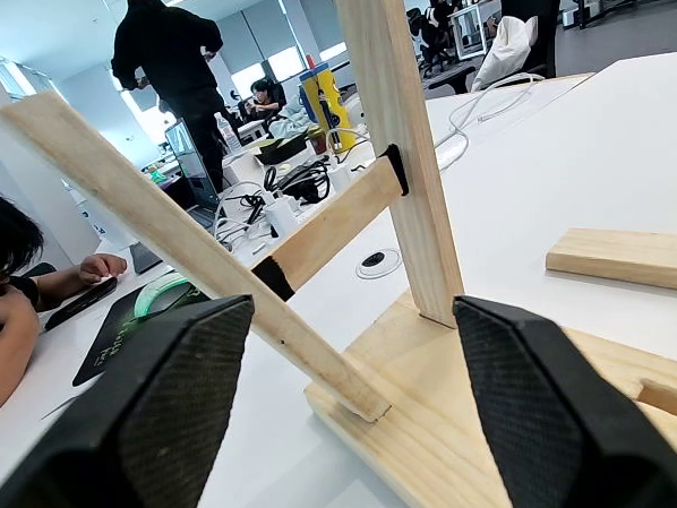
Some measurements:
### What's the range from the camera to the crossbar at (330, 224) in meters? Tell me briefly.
About 0.187 meters.

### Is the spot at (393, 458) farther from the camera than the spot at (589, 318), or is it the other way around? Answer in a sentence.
It would be the spot at (589, 318).

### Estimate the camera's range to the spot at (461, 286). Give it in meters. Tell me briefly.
Looks like 0.235 meters.

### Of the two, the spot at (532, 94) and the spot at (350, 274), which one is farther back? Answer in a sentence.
The spot at (532, 94) is deeper.

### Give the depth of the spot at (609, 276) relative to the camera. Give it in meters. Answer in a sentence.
It's roughly 0.245 meters from the lens.

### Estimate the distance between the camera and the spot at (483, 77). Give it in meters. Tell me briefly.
Approximately 1.374 meters.

